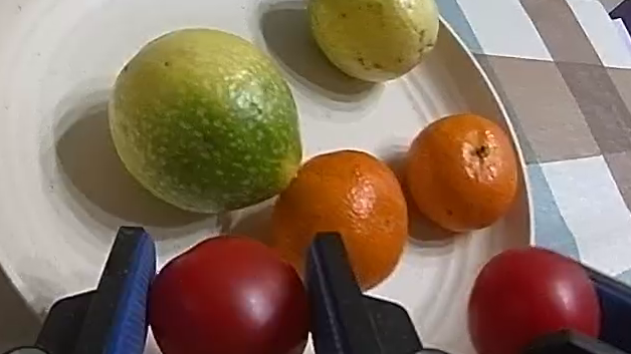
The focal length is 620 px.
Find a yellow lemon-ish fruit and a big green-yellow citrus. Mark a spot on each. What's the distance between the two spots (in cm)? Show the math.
Yellow lemon-ish fruit: pixel (373, 12), depth ≈ 20.6 cm
Big green-yellow citrus: pixel (204, 134), depth ≈ 14.7 cm
Difference in the image plane ≈ 6.6 cm
Depth difference = 20.6 − 14.7 = 5.9 cm
Distance = √(difference in the image plane² + depth difference²) = √(6.6² + 5.9²) = 8.9 cm
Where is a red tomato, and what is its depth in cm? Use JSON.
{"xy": [229, 313], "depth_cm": 10.8}
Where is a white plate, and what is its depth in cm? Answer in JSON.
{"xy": [36, 62], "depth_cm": 18.2}
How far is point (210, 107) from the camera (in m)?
0.15
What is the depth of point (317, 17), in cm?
22.0
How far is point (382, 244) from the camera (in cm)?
16.0
